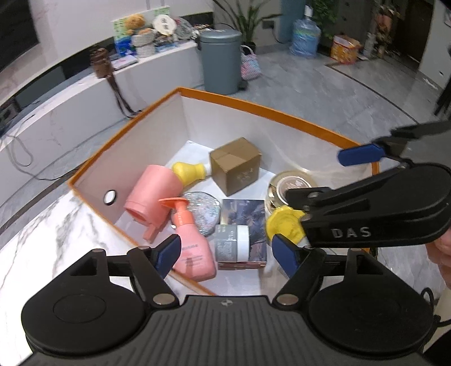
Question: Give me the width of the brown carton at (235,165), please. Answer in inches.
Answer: 3.2 in

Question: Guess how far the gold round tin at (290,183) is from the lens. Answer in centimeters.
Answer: 27.3 cm

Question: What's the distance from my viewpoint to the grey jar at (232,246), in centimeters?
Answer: 19.4 cm

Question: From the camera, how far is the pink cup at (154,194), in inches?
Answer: 9.6 in

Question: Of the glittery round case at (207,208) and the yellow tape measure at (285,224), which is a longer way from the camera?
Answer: the glittery round case

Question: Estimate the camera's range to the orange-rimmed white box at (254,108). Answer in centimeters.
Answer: 26.0 cm

